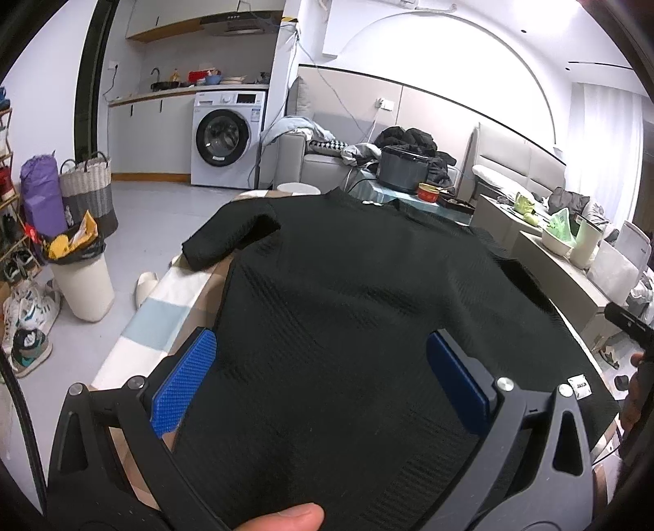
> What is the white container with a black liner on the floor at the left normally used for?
It is normally used for holding rubbish.
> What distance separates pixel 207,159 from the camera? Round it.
Around 83 inches.
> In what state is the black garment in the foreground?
Spread out flat
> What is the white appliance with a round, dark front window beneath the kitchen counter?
A washing machine
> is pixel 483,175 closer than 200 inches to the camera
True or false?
True.
